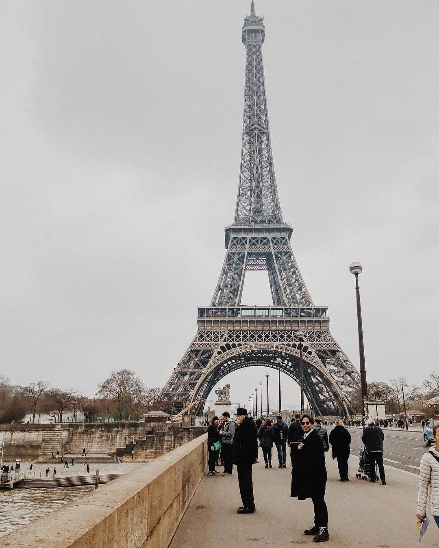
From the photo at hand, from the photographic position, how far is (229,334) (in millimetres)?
60812

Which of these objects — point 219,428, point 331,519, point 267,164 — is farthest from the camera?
point 267,164

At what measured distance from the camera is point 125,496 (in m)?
3.60

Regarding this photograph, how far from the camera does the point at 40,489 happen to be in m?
41.6

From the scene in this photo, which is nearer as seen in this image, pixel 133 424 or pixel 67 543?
pixel 67 543

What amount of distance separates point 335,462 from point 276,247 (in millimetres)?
54123

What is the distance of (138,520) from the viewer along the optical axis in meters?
3.85

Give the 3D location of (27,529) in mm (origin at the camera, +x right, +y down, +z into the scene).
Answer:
(-1065, 1414, 2629)

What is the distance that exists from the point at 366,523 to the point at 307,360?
51387mm

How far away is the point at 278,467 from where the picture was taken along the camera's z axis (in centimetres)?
1582

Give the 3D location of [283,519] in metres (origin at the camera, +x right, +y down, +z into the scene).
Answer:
(0.97, 3.76, 7.26)

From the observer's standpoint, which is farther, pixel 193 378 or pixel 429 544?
pixel 193 378

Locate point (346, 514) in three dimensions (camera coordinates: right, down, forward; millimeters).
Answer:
(2057, 3918, 7715)

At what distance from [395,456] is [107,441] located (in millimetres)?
47497

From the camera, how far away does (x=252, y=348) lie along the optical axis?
59438 mm

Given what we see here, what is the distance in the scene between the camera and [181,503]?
7.27 metres

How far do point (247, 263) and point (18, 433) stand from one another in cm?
4114

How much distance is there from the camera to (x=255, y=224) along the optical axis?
7206cm

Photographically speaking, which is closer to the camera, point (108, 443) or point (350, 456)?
point (350, 456)

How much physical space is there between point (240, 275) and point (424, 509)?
206ft

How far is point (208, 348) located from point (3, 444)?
2695cm

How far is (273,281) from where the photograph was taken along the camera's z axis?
74500 millimetres

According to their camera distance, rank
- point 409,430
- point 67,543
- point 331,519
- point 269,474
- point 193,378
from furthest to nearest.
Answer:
point 193,378 > point 409,430 > point 269,474 > point 331,519 > point 67,543
